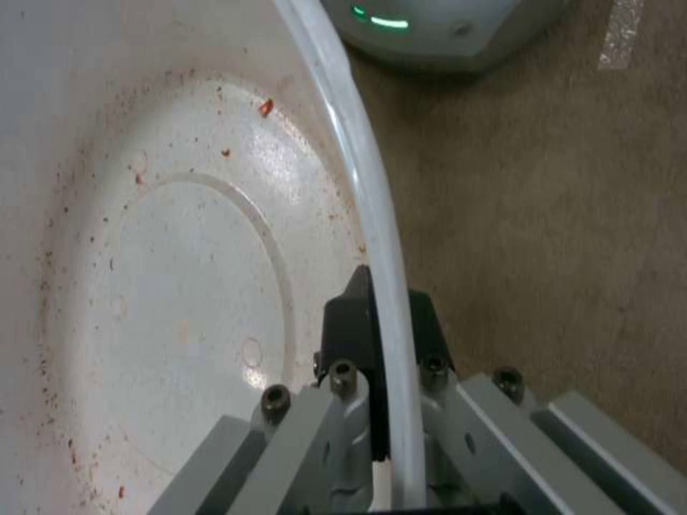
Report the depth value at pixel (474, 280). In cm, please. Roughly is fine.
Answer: 67 centimetres
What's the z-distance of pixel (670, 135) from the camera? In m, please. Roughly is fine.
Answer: 0.57 metres
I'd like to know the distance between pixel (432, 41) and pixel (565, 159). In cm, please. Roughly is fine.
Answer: 30 centimetres
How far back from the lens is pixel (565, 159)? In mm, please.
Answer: 615 millimetres
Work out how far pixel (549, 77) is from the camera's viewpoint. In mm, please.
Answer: 616 millimetres
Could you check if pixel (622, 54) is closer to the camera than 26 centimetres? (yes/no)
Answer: no
